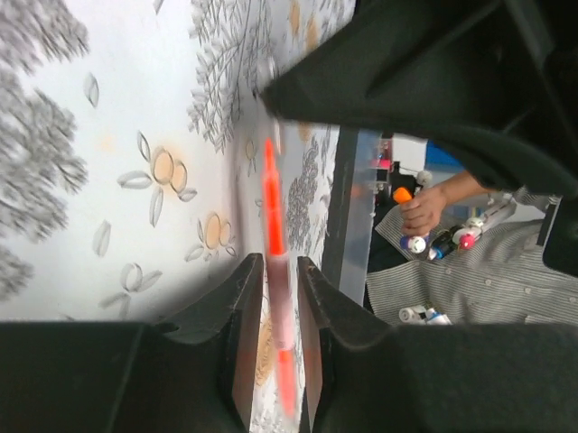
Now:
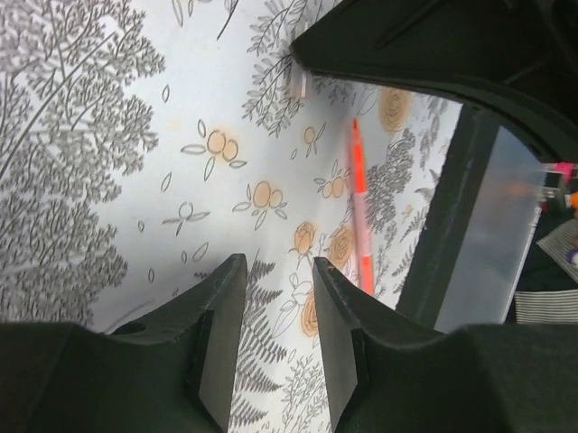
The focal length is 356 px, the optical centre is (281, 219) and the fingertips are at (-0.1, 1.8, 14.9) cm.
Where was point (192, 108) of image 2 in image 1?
[130, 116]
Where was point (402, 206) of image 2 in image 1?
[313, 217]
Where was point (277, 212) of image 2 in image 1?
[228, 250]
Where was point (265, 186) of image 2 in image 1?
[215, 220]
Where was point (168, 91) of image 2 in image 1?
[97, 88]
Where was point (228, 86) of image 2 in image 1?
[170, 83]
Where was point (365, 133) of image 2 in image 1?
[289, 143]
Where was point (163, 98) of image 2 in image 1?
[90, 101]
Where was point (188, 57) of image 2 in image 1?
[121, 34]
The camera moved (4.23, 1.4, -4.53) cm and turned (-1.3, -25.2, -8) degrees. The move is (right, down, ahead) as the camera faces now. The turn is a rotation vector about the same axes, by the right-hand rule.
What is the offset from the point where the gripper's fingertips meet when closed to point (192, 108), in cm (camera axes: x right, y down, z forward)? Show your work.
In image 1: (130, 116)
Lens distortion: small
Without the rotation = (130, 116) rotated by (1.3, 25.2, 8) degrees = (309, 107)
Parallax in x = 309 − 192 = 117 px
Pixels from centre = 309 − 281 = 28 px
Depth = (focal length × move right − pixels from centre × move ahead) / parallax = (356 × 4.23 − 28 × (-4.53)) / 117 = (1505.88 − (-126.84)) / 117 = 1632.72 / 117 = 14.0 cm
Right of the camera = (x − centre x) × depth / focal length = (192 − 281) × 14.0 / 356 = -3.5 cm
Down from the camera = (y − centre y) × depth / focal length = (108 − 219) × 14.0 / 356 = -4.4 cm
From the fingertips = (right, down, depth) − fingertips = (-3.5, -4.4, 14.0) − (-0.1, 1.8, 14.9) = (-3.4, -6.2, -0.9) cm
Would closing now pinch that exact spot? no
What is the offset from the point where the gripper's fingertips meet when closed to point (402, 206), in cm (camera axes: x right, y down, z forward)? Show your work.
In image 1: (313, 217)
Lens distortion: small
Without the rotation = (313, 217) rotated by (1.3, 25.2, 8) degrees = (489, 225)
Parallax in x = 489 − 402 = 87 px
Pixels from centre = 489 − 281 = 208 px
Depth = (focal length × move right − pixels from centre × move ahead) / parallax = (356 × 4.23 − 208 × (-4.53)) / 87 = (1505.88 − (-942.24)) / 87 = 2448.12 / 87 = 28.1 cm
Right of the camera = (x − centre x) × depth / focal length = (402 − 281) × 28.1 / 356 = 9.6 cm
Down from the camera = (y − centre y) × depth / focal length = (206 − 219) × 28.1 / 356 = -1.0 cm
From the fingertips = (right, down, depth) − fingertips = (9.6, -1.0, 28.1) − (-0.1, 1.8, 14.9) = (9.7, -2.8, 13.2) cm
Would closing now pinch that exact spot? no
